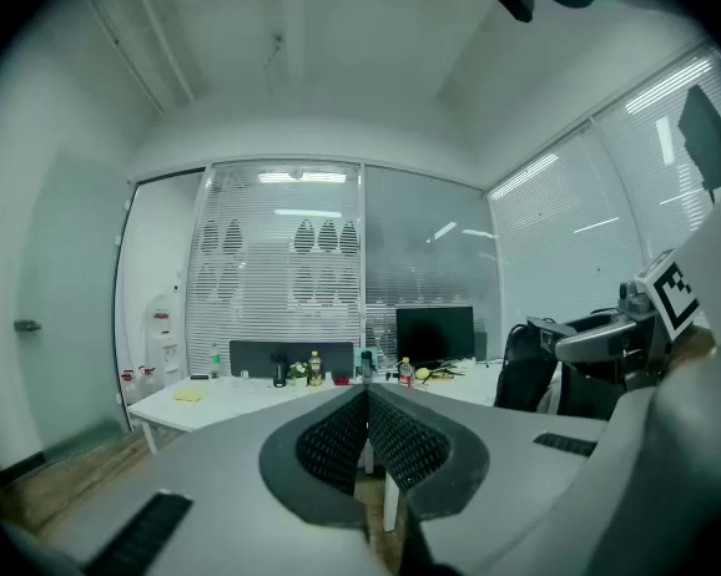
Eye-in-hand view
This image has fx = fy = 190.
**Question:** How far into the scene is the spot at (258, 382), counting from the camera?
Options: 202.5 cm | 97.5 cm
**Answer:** 97.5 cm

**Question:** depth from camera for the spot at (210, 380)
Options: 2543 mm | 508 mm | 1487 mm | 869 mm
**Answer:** 869 mm

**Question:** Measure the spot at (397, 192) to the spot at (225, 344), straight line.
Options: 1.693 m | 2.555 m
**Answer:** 1.693 m

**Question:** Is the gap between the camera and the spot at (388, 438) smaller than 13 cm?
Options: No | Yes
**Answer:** Yes

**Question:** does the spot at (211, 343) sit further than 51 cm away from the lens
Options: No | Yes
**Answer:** Yes

